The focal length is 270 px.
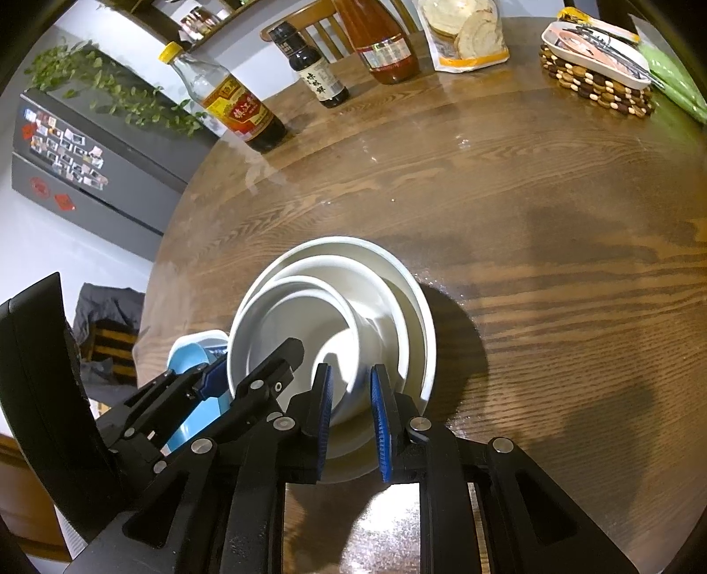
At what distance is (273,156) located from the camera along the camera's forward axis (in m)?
0.35

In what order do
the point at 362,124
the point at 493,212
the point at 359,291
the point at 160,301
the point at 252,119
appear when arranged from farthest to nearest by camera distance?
the point at 160,301 > the point at 252,119 > the point at 362,124 > the point at 493,212 > the point at 359,291

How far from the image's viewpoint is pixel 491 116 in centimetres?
19.8

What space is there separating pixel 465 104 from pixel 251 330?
300mm

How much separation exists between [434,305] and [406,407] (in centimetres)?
10.3

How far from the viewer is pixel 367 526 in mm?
148

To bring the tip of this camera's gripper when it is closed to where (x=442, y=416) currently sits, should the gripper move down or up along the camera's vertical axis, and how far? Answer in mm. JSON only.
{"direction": "down", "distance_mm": 36}

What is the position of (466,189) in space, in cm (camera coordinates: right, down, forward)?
(9.3, -9.0, 19.2)

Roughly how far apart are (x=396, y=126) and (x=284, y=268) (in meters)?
0.21

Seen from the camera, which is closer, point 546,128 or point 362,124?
point 546,128

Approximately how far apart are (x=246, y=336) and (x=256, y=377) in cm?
4.0

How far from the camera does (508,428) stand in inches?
5.18

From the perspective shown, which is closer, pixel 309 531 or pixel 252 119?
pixel 309 531

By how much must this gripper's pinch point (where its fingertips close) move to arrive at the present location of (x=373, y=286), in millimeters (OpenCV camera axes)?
(10, -45, 12)

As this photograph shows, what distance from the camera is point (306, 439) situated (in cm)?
7.3

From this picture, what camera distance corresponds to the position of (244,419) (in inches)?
3.89

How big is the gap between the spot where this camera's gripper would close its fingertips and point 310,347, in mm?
56

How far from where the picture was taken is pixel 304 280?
0.460 ft

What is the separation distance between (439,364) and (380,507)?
11.1 centimetres

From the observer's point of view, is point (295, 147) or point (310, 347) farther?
point (295, 147)

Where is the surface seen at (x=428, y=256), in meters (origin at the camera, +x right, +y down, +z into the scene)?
(0.056, -0.033, 0.192)

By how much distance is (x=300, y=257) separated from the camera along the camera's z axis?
0.17 metres

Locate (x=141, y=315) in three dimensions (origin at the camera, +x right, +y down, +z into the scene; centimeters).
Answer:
(-82.2, 5.3, 83.5)

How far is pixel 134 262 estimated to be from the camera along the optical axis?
1.49 m

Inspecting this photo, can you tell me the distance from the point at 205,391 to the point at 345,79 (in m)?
0.49

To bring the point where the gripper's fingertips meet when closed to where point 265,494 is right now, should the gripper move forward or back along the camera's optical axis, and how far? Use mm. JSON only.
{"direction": "back", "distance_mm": 80}

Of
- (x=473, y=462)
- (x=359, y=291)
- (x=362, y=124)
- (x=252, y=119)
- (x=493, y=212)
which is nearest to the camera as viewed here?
(x=473, y=462)
